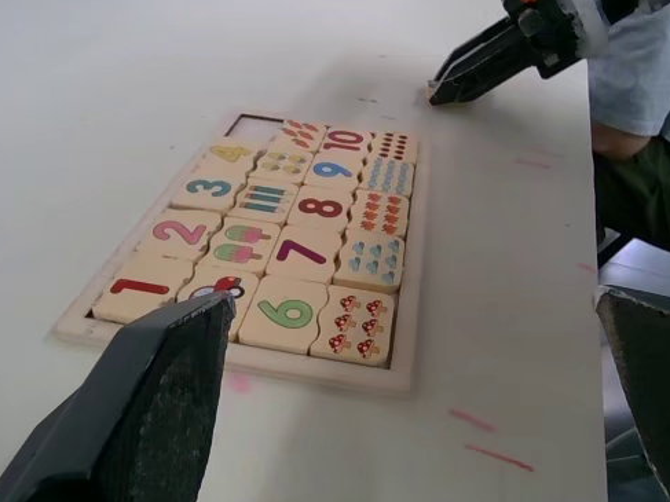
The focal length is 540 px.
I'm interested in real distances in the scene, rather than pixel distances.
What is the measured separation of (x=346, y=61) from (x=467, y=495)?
36.4 cm

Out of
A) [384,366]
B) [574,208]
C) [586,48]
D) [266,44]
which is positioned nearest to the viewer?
[384,366]

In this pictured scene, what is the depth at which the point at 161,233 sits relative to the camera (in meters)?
0.239

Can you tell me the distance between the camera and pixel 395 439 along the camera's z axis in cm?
17.4

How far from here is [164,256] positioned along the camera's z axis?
8.92 inches

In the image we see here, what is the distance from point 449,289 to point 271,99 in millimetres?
203

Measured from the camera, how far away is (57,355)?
18.8 centimetres

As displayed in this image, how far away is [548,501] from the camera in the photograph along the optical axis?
0.160 metres

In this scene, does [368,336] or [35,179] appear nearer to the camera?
[368,336]

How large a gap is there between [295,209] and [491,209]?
4.13 inches

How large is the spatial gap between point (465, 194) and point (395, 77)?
0.545ft

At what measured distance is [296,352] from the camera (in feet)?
0.639

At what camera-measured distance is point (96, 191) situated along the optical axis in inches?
10.46

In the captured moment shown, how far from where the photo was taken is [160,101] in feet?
1.153

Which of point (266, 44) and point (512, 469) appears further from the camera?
point (266, 44)

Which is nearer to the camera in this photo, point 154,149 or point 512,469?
point 512,469

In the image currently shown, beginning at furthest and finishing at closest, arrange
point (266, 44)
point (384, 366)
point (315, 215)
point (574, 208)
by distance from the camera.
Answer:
point (266, 44), point (574, 208), point (315, 215), point (384, 366)

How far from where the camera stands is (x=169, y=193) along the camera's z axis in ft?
0.872

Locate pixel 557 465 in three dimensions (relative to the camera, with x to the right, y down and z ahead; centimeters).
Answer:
(7.2, 6.9, 17.0)

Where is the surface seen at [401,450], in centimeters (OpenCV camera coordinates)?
(2.1, 6.3, 17.0)

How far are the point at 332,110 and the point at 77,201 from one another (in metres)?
0.175

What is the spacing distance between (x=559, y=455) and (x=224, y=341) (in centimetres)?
13.0

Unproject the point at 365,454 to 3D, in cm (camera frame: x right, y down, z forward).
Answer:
(0.9, 6.3, 16.8)
